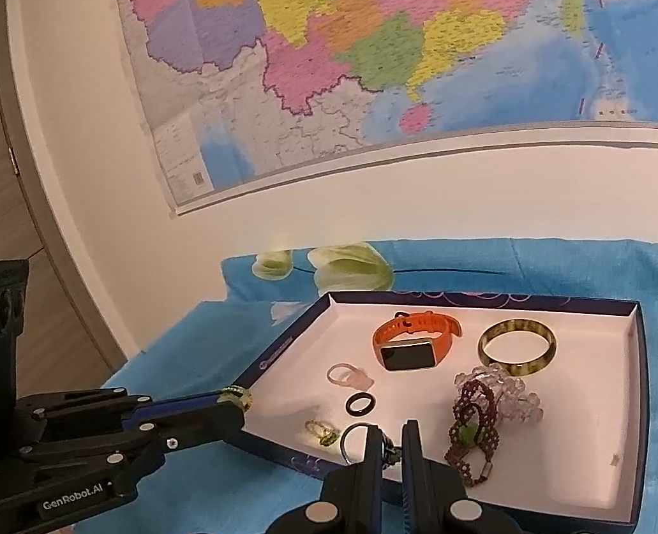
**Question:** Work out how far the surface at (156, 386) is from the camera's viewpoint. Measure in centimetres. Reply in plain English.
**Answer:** The z-distance from the camera to the surface at (156, 386) is 41 centimeters.

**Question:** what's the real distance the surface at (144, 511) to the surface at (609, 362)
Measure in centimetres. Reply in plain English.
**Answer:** As the crow flies, the surface at (144, 511) to the surface at (609, 362) is 38 centimeters.

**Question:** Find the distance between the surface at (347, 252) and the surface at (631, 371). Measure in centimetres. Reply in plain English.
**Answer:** From the surface at (347, 252) to the surface at (631, 371) it is 34 centimeters.

